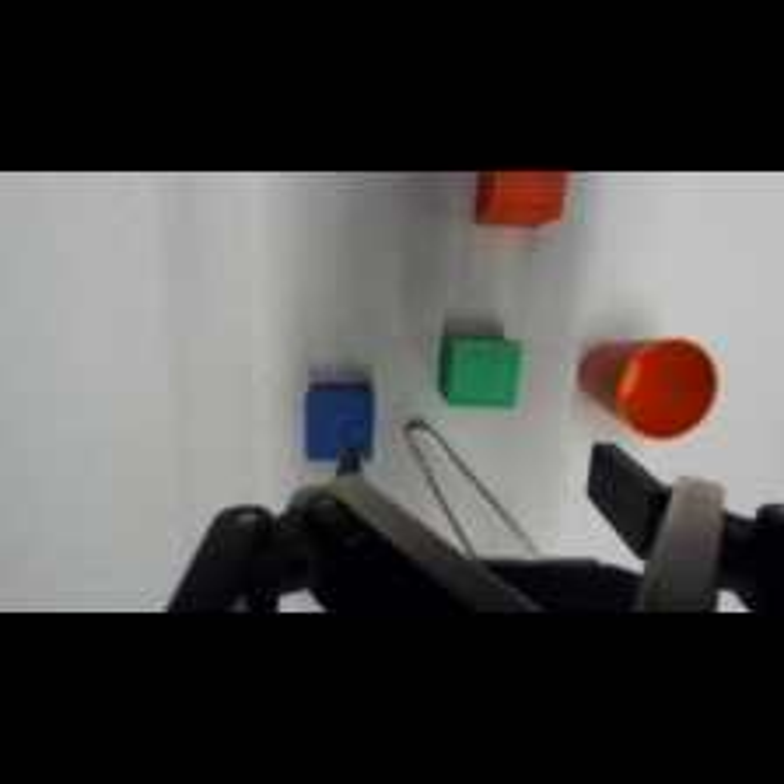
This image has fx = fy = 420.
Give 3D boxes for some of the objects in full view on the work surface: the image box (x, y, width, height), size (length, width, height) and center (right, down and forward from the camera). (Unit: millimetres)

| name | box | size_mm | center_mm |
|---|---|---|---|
| orange cup | [581, 340, 137, 101] | [80, 79, 81] | [209, -7, 361] |

